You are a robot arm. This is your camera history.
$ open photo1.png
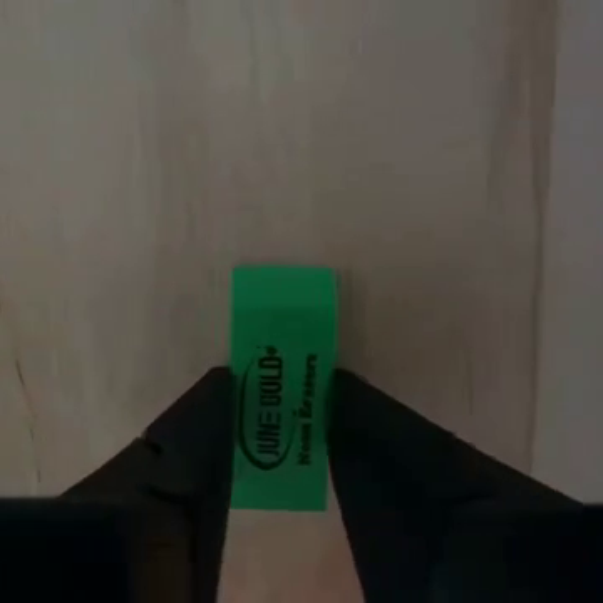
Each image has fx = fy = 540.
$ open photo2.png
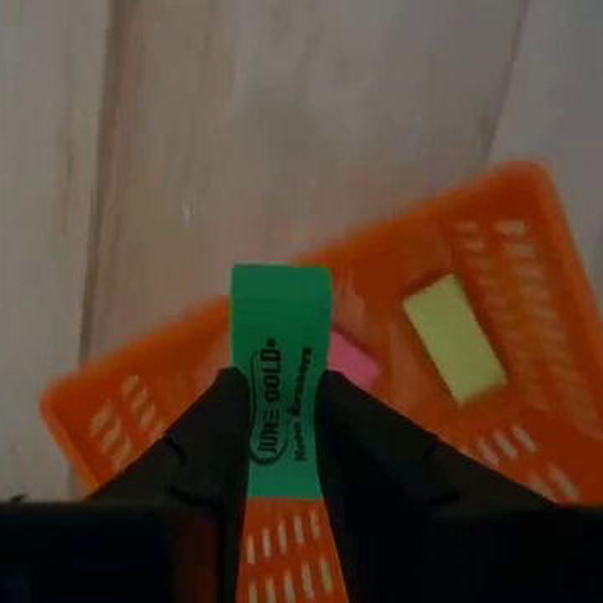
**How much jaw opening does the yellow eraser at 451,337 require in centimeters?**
Roughly 2.1 cm.

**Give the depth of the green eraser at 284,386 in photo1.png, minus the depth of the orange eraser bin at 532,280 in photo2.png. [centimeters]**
-6.5 cm.

